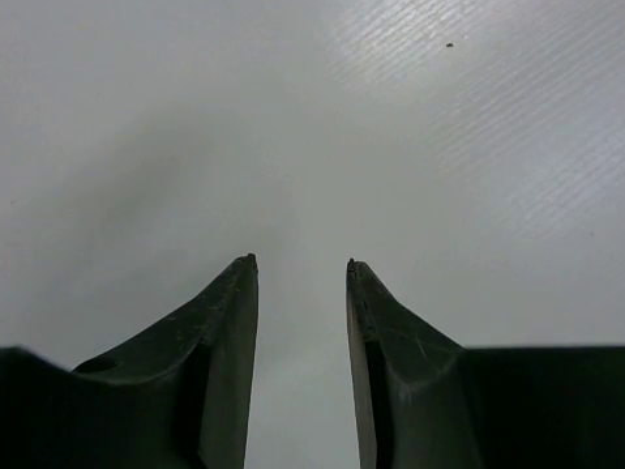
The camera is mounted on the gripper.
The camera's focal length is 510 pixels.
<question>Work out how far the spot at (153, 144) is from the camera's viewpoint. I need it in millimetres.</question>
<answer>246 millimetres</answer>
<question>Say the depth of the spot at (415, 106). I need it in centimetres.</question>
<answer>24.8 centimetres</answer>
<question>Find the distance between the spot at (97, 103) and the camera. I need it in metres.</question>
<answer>0.240 metres</answer>
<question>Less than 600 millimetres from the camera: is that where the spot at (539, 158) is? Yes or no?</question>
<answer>Yes</answer>
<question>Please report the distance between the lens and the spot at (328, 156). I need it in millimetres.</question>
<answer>253 millimetres</answer>
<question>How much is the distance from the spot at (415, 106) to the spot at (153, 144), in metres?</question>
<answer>0.129 metres</answer>
